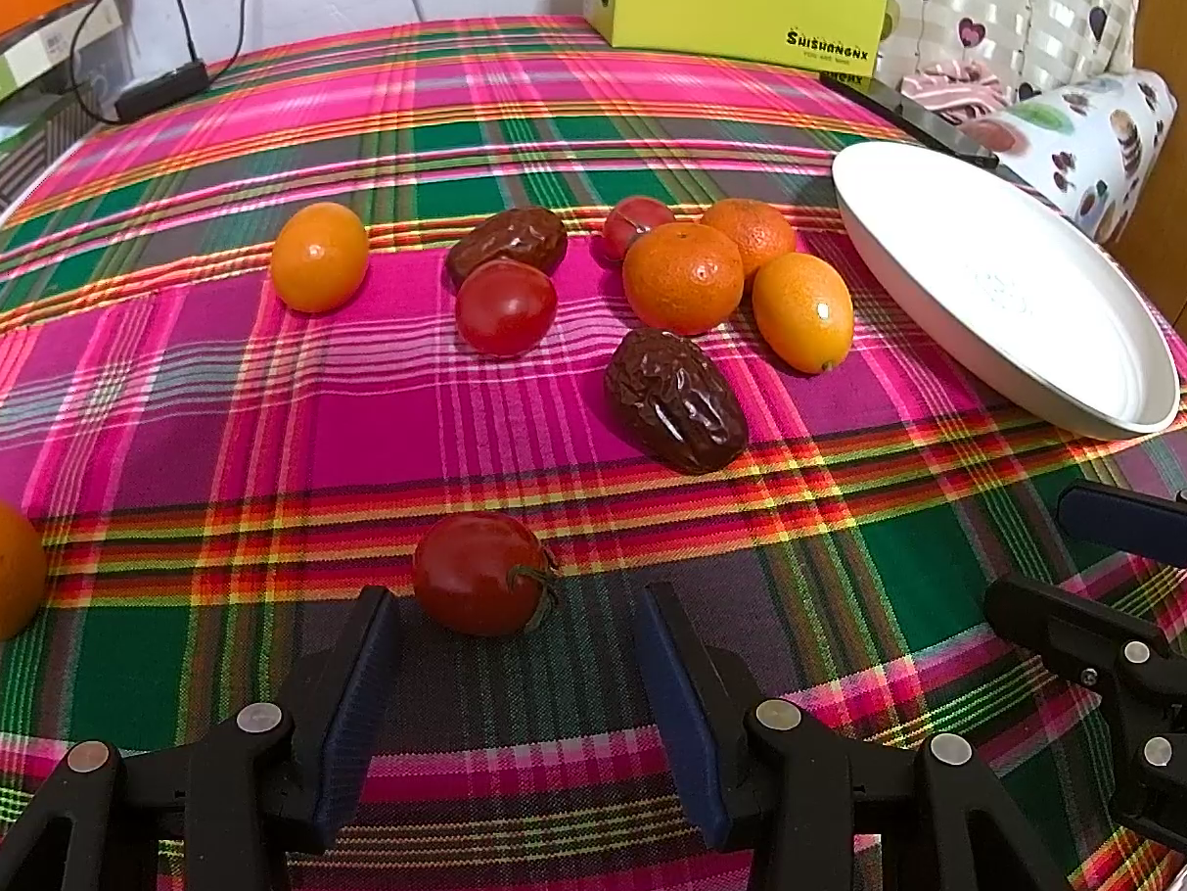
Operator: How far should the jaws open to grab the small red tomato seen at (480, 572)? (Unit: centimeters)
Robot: 2.8 cm
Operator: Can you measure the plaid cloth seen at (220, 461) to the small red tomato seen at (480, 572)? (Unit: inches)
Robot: 3.5 in
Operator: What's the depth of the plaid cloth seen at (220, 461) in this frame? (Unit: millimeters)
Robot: 154 mm
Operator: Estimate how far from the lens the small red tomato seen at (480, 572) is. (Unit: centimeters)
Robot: 11.2 cm
